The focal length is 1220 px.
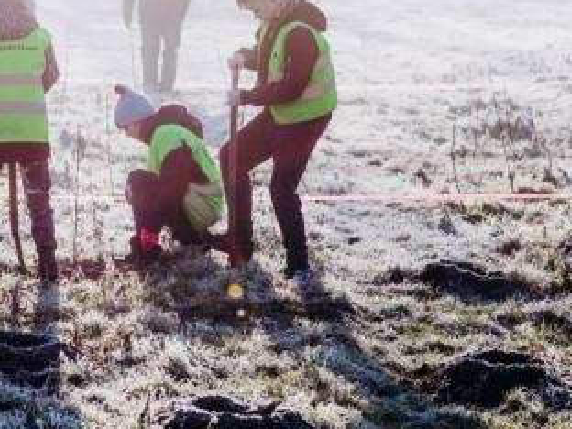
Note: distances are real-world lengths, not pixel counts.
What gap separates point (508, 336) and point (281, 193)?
179cm

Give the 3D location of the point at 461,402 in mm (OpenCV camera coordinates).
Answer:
(790, 853, 5673)

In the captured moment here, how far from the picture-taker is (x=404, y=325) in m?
6.94

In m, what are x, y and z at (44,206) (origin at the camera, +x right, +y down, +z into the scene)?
(-1.52, -0.05, 7.61)

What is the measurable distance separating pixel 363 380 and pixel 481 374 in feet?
1.81

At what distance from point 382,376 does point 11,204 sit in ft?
9.95

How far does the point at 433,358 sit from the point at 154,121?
2876 millimetres

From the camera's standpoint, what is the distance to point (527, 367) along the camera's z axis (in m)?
5.87

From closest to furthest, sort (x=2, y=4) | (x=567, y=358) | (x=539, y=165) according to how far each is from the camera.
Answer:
(x=567, y=358) → (x=2, y=4) → (x=539, y=165)

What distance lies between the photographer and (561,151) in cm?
1277

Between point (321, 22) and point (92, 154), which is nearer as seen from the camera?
point (321, 22)

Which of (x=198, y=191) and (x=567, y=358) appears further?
(x=198, y=191)

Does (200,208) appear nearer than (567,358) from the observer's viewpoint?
No

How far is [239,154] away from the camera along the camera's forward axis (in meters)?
8.14

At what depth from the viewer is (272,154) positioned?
8.13m

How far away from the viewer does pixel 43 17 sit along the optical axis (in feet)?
93.1

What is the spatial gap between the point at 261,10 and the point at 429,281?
2.02m

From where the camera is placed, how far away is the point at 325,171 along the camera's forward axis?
38.9 feet

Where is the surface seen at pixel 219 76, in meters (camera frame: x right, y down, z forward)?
(-1.08, -2.23, 19.63)

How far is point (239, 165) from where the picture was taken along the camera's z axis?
8.16 metres

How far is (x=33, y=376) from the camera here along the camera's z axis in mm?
5775

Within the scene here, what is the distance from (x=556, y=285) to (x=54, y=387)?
3390 mm

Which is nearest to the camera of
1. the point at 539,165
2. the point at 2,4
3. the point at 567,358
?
the point at 567,358
